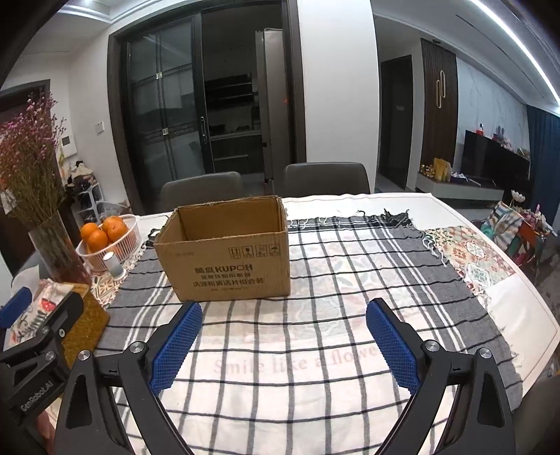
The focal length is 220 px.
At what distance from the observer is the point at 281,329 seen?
350 mm

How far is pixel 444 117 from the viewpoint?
189.2 cm

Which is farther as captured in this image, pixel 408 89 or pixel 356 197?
pixel 408 89

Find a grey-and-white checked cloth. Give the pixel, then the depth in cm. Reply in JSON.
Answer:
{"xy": [315, 315], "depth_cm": 37.2}

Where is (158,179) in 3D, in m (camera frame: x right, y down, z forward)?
(-1.093, -0.541, 1.612)

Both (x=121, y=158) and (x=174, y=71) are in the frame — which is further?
(x=121, y=158)

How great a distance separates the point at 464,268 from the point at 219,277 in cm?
60.1

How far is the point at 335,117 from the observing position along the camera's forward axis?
1361 millimetres

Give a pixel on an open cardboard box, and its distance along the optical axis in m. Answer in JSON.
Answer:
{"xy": [228, 266], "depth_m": 0.357}

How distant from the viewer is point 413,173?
2.51 m

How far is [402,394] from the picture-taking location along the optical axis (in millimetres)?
222

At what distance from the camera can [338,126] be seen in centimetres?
140.2

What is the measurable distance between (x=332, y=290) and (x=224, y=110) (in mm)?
3651

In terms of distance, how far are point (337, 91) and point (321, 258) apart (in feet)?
4.51

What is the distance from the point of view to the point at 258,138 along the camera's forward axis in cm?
315.6

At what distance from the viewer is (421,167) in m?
2.33

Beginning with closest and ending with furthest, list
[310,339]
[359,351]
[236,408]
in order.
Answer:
1. [236,408]
2. [359,351]
3. [310,339]

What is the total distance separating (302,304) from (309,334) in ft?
0.22

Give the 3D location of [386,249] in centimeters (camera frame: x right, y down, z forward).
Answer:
(26.8, 2.0, 51.7)
